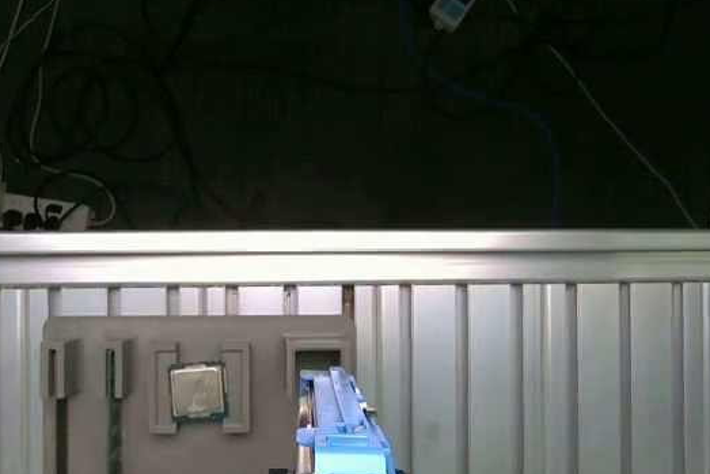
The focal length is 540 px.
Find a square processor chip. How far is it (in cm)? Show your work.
Pixel: (198, 391)
Edge pixels: (196, 363), (199, 419)
Apparent span = √((199 - 196)² + (419 - 363)²) = 56 px
Physical span ≈ 3.7 cm
Depth = focal length · physical span / apparent span = 540 · 3.7 / 56 = 35.7 cm
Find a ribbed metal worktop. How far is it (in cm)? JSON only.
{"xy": [557, 409], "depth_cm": 38.0}
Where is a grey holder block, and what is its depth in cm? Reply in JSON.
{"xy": [82, 341], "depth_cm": 35.1}
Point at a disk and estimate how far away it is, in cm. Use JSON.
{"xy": [338, 423], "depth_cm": 15.9}
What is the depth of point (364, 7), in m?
1.225
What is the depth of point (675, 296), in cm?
38.6
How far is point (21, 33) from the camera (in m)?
1.199
